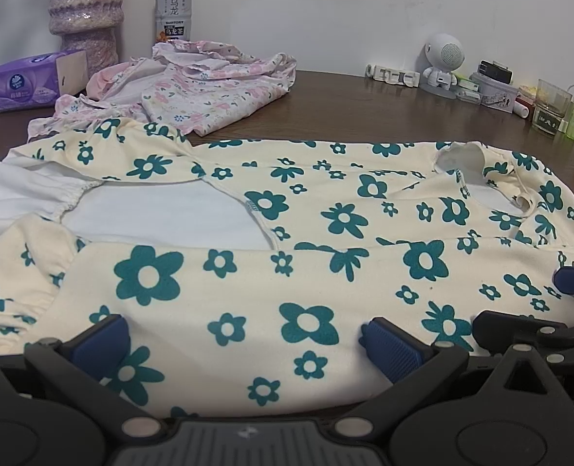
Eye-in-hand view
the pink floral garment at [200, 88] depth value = 40.7 cm
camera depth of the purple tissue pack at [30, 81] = 36.0 cm
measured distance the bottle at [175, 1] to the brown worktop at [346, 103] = 32.8 cm
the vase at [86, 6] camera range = 41.6 cm
